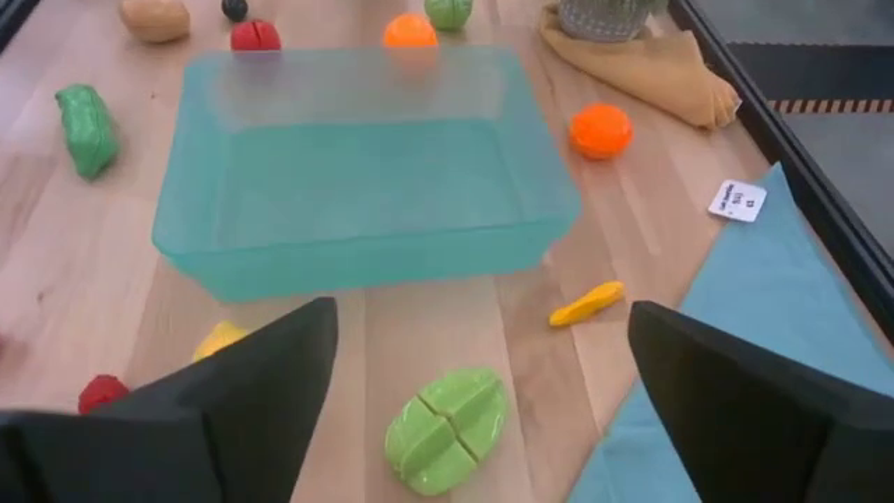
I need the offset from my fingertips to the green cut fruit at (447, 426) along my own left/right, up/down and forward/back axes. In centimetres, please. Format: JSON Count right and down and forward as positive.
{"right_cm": -1.0, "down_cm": 11.2, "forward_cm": 9.0}
